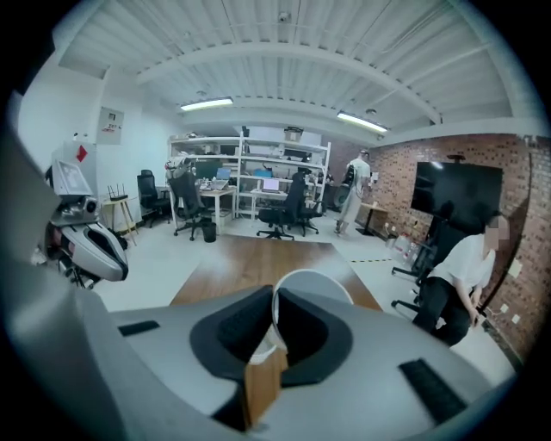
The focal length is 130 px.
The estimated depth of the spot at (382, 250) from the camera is 2.10 m.
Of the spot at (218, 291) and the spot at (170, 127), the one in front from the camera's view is the spot at (218, 291).
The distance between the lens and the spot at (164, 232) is 1.95 m.
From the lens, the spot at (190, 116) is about 2.61 m away.
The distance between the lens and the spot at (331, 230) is 2.87 m.
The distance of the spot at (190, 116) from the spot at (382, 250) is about 5.61 m.
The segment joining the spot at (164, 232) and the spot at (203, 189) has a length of 1.10 m.
